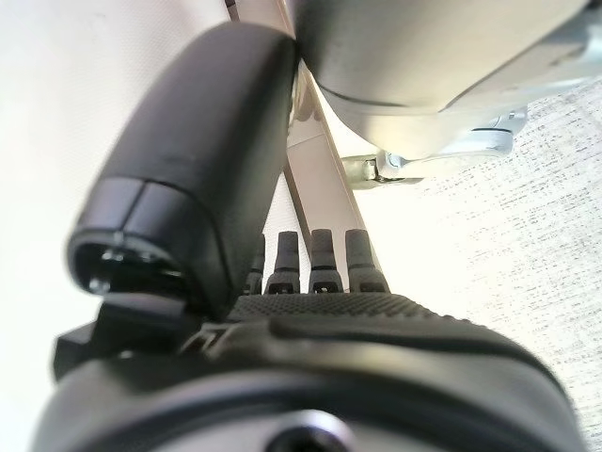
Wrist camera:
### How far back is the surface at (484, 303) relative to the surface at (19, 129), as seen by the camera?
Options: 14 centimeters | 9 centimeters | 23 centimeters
23 centimeters

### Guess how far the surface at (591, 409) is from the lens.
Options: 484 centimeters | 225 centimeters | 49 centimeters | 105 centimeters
49 centimeters

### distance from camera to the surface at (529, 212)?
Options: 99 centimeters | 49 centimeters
49 centimeters

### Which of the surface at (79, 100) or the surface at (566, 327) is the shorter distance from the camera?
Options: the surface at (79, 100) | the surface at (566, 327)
the surface at (79, 100)

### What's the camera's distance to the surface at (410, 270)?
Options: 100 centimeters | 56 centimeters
56 centimeters

